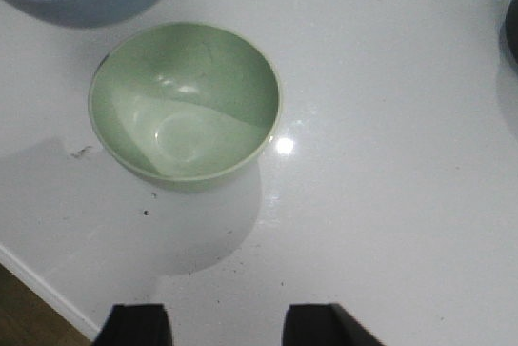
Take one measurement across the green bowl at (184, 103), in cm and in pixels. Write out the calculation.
Actual size ≈ 12.7 cm
Edge pixels: (102, 62), (264, 143)
Size in pixels = √((264 − 102)² + (143 − 62)²) = 181 px
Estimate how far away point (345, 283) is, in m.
0.333
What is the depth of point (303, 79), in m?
0.406
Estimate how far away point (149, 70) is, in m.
0.360
